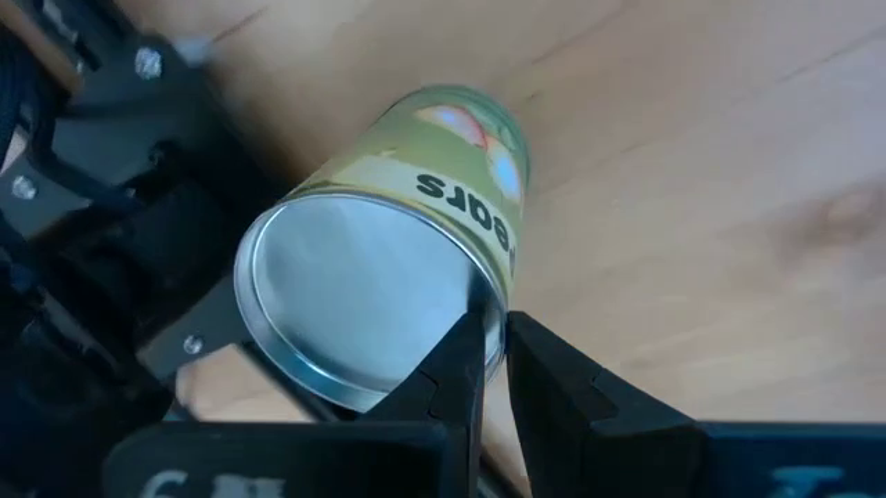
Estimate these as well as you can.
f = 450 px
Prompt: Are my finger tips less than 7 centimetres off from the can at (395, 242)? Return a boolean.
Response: True

